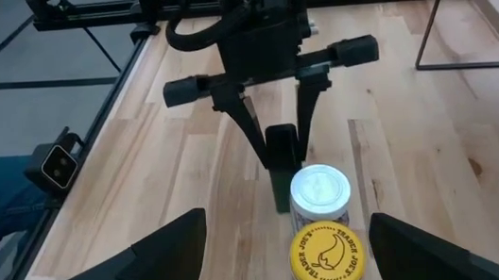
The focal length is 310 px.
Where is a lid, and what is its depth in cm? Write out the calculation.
Location: (326, 251)
Edges: (290, 259), (364, 259)
Apparent size = 364 - 290 = 74 px
Actual size ≈ 4.7 cm
Depth = focal length · actual size / apparent size = 310 · 4.7 / 74 = 19.7 cm
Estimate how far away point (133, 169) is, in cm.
40.5
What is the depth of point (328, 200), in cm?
22.2
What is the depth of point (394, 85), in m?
0.451
